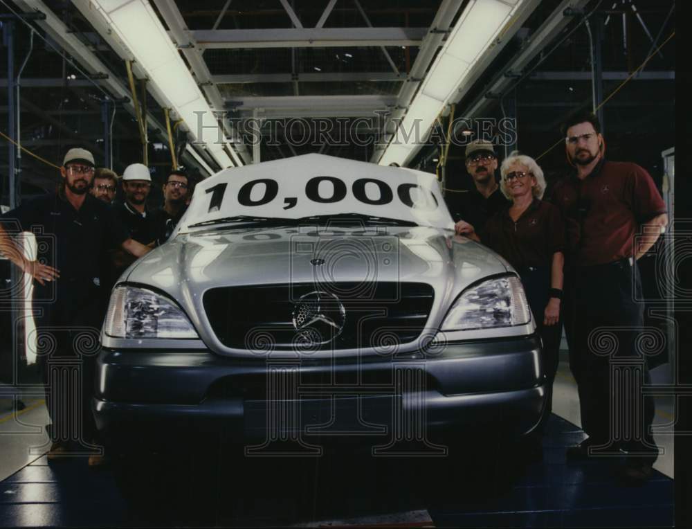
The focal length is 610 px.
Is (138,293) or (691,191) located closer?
(691,191)

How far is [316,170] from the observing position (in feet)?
11.6

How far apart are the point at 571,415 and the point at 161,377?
120 inches

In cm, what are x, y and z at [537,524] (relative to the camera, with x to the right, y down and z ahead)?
(70, 96, 223)

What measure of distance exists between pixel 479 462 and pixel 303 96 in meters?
6.09

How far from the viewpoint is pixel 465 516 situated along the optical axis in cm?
230

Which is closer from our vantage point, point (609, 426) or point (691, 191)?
point (691, 191)

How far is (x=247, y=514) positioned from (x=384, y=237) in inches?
50.2

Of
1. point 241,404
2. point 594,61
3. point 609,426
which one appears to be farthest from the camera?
point 594,61

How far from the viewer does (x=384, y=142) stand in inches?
370

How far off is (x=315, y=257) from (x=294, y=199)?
3.60 feet

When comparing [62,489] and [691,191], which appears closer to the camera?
[691,191]

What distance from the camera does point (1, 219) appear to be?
3285 mm

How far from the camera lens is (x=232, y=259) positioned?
2.34 meters

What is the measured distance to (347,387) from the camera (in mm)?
2033

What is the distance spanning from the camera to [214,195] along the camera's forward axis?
3.54 meters

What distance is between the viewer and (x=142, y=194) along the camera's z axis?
4.27m

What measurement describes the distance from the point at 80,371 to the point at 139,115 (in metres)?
3.07

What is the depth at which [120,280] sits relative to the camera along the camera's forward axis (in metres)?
2.37

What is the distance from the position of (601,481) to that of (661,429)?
129cm

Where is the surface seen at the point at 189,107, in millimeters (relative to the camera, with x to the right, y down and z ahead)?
(-1623, -1630, 6305)

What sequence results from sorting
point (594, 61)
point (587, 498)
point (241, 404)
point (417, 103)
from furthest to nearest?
point (417, 103) > point (594, 61) > point (587, 498) > point (241, 404)

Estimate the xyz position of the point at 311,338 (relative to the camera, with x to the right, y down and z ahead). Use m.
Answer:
(-0.12, 0.26, 2.13)
